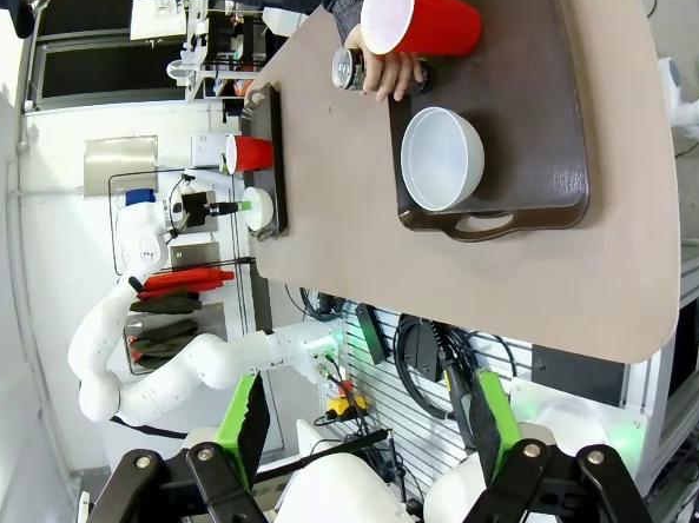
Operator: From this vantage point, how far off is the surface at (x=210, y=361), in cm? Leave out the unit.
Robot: 102.9
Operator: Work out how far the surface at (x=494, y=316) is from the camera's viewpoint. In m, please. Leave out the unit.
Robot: 0.471
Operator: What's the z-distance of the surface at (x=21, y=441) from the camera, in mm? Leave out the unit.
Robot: 2847
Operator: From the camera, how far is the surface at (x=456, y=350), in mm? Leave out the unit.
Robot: 730
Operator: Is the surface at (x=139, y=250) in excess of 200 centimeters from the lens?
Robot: no
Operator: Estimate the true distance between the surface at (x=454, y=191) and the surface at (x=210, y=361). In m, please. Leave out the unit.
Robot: 0.802
